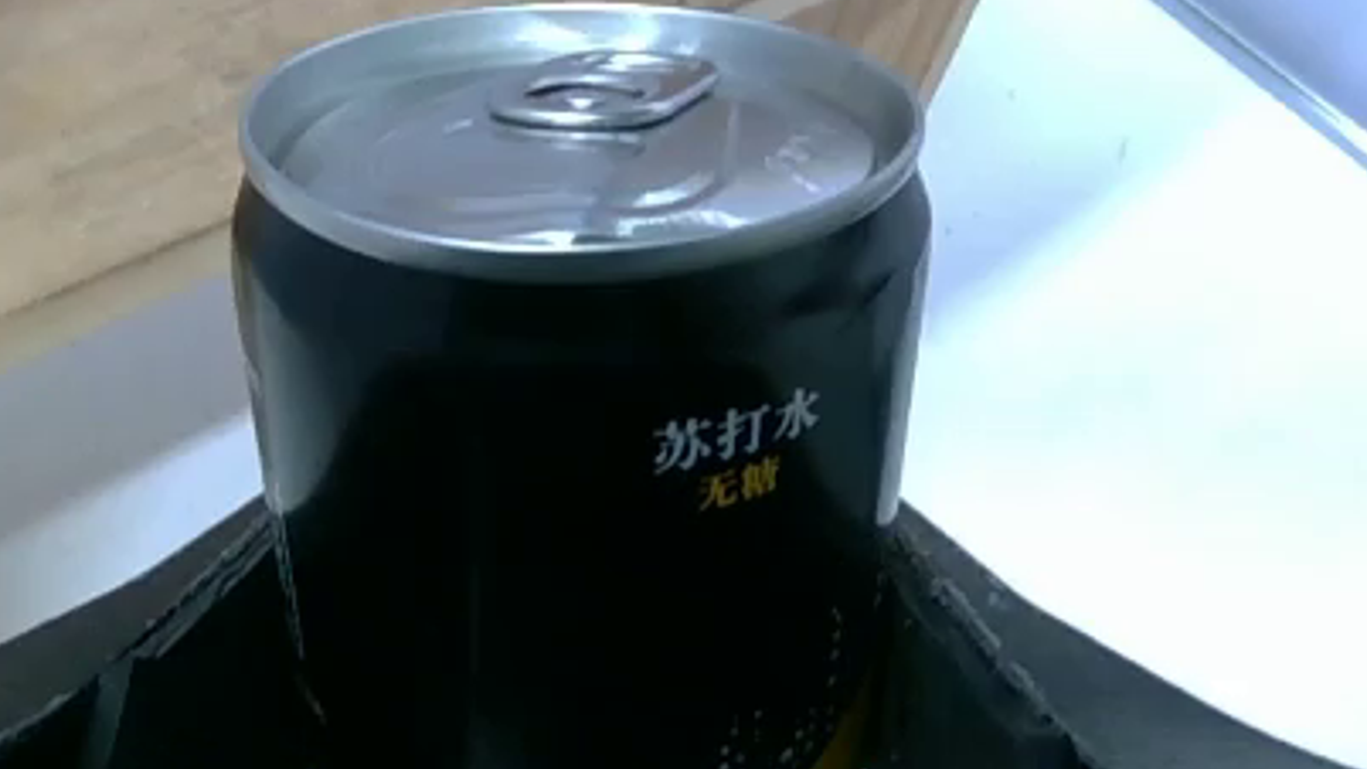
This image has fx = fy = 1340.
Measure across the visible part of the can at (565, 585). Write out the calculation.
Physical size ≈ 4.8 cm
Endpoints: (290, 585), (875, 585)
Size in pixels = 875 - 290 = 585 px
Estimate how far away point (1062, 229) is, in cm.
65.2
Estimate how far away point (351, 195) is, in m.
0.09
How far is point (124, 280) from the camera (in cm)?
27.5
